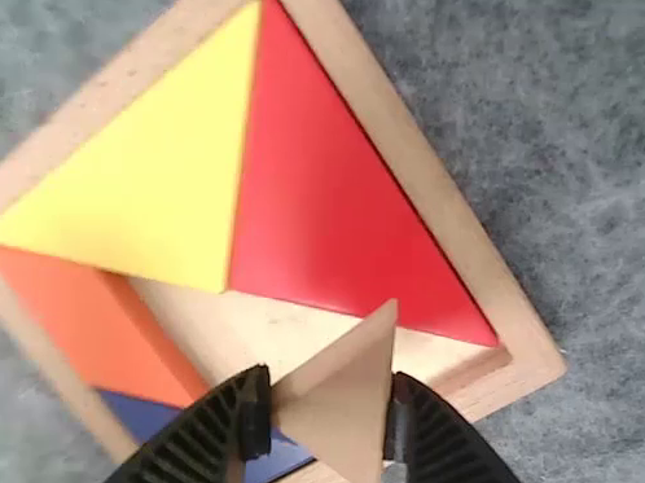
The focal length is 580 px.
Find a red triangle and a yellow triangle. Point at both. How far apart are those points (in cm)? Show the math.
Red triangle: at (330, 236), depth ≈ 14.0 cm
Yellow triangle: at (140, 203), depth ≈ 14.6 cm
Gap in the image plane ≈ 4.9 cm
Depth gap = 14.6 − 14.0 = 0.6 cm
Distance = √(gap in the image plane² + depth gap²) = √(4.9² + 0.6²) = 4.9 cm
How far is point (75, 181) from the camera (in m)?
0.148
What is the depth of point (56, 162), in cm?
14.7
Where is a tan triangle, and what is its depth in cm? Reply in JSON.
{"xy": [330, 402], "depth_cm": 11.1}
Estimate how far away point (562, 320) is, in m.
0.146
